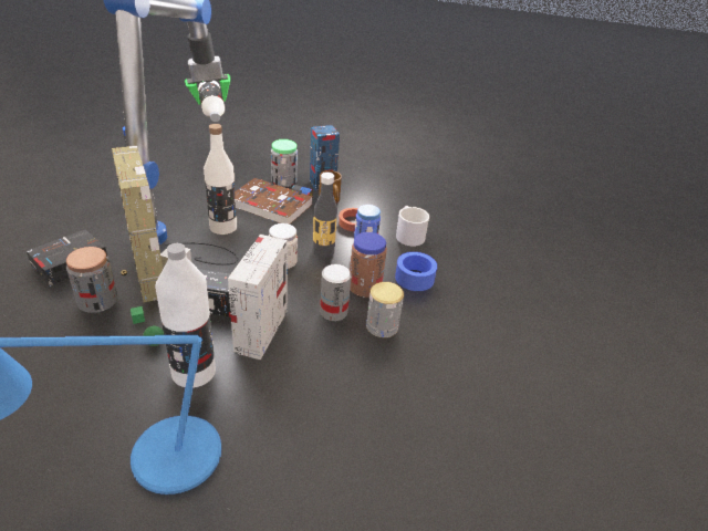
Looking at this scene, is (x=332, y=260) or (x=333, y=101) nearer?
(x=332, y=260)

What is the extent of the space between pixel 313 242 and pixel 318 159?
1.130 feet

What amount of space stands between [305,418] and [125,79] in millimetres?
854

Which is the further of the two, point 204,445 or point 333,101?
point 333,101

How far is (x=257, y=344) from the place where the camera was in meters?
1.149

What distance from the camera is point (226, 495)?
0.928 m

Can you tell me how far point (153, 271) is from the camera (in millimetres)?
1250

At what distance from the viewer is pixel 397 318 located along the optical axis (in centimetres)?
123.2

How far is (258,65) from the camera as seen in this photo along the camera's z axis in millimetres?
2703

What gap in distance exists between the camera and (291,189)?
5.620 ft

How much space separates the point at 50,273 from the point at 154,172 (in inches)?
13.43

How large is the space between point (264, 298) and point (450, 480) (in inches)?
19.33

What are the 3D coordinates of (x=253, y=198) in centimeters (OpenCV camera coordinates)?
(-29.9, -20.0, 164.5)

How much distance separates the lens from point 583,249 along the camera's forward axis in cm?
161.3

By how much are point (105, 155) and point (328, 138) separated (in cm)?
77.6

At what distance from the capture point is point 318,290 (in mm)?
1373

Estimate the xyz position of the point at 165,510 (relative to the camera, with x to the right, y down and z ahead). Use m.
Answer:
(-0.307, 0.399, 0.899)

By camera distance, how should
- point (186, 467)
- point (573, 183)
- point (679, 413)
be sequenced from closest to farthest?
point (186, 467) → point (679, 413) → point (573, 183)

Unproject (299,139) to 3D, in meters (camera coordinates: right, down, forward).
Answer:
(-0.205, -0.469, 2.062)

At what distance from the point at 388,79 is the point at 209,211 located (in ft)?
4.992

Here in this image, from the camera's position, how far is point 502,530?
3.002 feet

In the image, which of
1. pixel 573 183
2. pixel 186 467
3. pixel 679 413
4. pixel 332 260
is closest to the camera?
pixel 186 467
